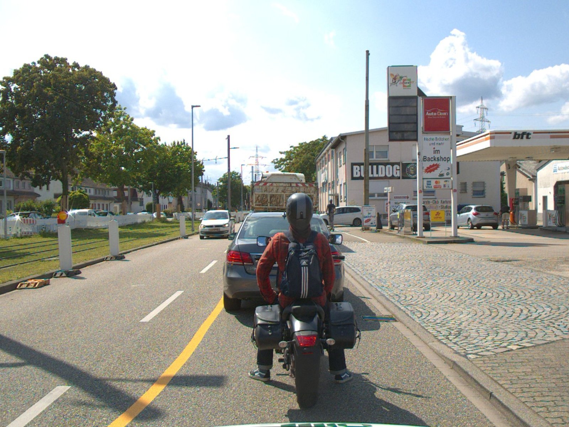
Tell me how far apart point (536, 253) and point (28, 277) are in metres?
14.3

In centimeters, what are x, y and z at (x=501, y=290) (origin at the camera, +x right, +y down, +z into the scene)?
(379, 128, 995)

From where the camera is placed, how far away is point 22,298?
1089cm

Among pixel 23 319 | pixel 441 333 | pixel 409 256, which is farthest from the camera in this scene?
pixel 409 256

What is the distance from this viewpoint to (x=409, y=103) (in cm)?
2556

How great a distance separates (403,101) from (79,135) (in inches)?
1105

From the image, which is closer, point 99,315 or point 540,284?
point 99,315

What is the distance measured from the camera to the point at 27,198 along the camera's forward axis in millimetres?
76647

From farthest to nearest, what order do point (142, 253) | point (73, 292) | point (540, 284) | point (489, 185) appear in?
point (489, 185) > point (142, 253) > point (73, 292) > point (540, 284)

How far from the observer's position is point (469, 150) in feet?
104

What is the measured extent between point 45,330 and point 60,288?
4765 millimetres

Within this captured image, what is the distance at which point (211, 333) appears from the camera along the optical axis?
24.1 feet

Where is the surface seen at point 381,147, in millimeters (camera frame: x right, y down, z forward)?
(8438, -5427, 49702)

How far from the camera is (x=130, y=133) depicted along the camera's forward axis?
190 ft

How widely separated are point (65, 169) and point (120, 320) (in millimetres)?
36920

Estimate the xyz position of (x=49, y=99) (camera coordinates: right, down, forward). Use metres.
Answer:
(-16.50, -7.65, 40.69)

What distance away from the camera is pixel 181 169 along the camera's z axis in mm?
74598

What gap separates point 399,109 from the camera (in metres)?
25.5

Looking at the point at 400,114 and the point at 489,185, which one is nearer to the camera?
the point at 400,114

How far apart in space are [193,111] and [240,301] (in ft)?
113

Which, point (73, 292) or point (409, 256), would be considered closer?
point (73, 292)

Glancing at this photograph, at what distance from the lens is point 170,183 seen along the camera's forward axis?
73373 mm

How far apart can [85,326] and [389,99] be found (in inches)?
798
